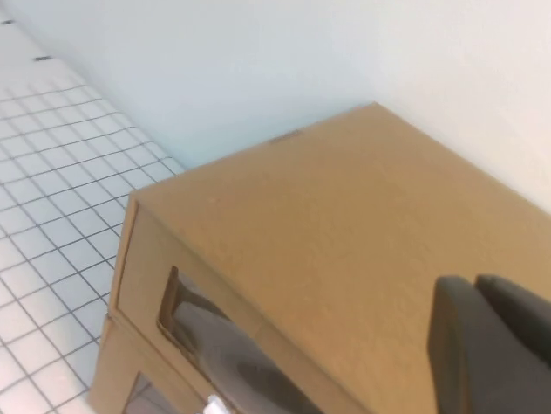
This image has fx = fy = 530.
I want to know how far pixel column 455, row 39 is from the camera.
535mm.
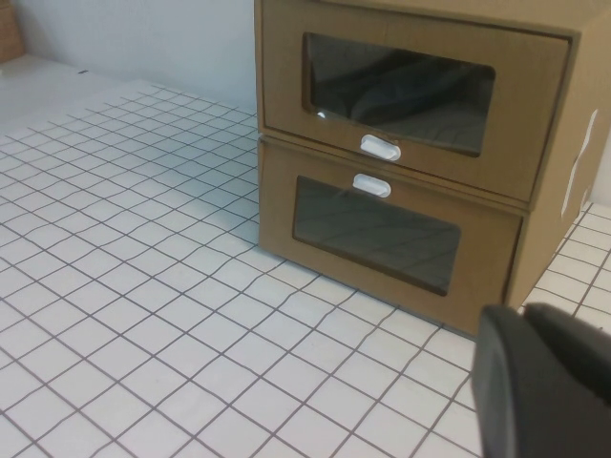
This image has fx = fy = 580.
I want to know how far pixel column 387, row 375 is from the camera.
502mm.
